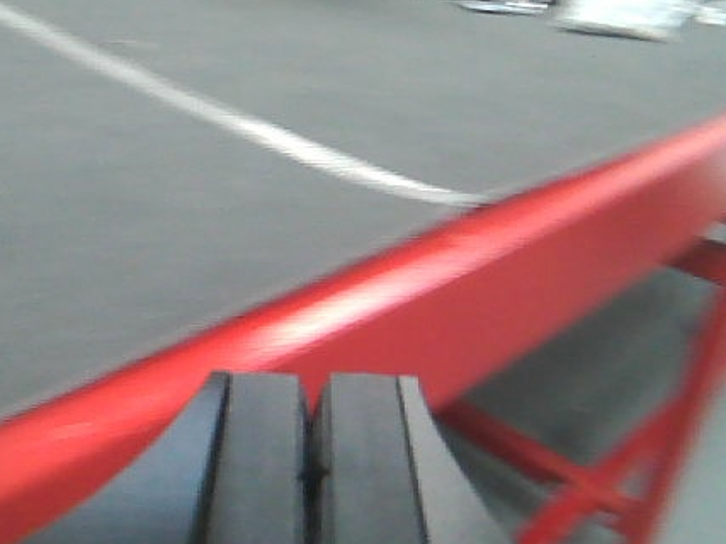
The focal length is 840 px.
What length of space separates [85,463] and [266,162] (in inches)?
12.08

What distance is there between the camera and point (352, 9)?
105.2 centimetres

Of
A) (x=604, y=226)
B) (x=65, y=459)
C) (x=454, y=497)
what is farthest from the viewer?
(x=604, y=226)

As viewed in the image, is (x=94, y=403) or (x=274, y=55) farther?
(x=274, y=55)

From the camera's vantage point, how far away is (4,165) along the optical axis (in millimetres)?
489

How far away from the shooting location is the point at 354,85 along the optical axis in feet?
2.467

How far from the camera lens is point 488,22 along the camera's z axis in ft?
3.549

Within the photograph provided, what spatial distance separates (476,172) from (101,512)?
1.675 ft

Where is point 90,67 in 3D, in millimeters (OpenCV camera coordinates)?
(-234, -177, 705)

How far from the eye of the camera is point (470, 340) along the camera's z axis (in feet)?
1.512

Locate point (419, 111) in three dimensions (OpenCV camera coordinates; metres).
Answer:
(0.046, -0.134, 0.701)

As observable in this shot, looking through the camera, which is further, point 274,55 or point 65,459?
point 274,55

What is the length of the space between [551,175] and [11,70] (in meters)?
0.437

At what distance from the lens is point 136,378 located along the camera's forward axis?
309mm

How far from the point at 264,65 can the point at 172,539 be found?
734 millimetres

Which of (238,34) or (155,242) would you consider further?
(238,34)

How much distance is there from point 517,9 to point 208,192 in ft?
2.659

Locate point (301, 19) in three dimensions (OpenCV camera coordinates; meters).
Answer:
(-0.071, -0.292, 0.961)

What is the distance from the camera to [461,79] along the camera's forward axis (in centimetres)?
81.6

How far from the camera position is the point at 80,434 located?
0.279 metres

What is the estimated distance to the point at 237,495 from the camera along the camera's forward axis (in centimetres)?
9.2

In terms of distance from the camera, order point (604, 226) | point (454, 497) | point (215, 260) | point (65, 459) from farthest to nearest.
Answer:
point (604, 226)
point (215, 260)
point (65, 459)
point (454, 497)

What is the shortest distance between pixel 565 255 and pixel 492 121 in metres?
0.194
